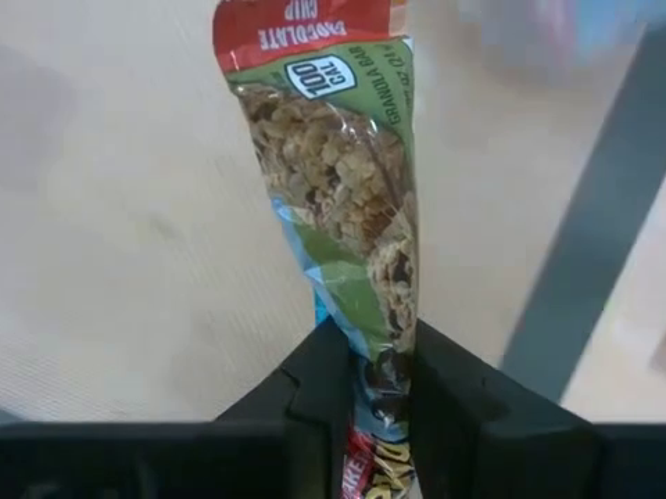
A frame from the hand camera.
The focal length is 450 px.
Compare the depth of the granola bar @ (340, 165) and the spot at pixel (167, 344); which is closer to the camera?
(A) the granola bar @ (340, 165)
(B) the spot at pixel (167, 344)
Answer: (A) the granola bar @ (340, 165)
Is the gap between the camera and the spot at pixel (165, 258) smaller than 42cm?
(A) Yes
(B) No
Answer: (A) Yes
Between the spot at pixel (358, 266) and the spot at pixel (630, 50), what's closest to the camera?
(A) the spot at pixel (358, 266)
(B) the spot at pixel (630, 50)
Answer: (A) the spot at pixel (358, 266)
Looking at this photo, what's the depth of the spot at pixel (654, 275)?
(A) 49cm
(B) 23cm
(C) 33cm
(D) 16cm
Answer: (D) 16cm
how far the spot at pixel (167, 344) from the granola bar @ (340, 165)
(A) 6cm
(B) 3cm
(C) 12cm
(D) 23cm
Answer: (C) 12cm
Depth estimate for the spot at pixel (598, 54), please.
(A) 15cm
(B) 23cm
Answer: (A) 15cm
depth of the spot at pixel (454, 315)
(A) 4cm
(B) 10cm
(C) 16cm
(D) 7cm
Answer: (C) 16cm
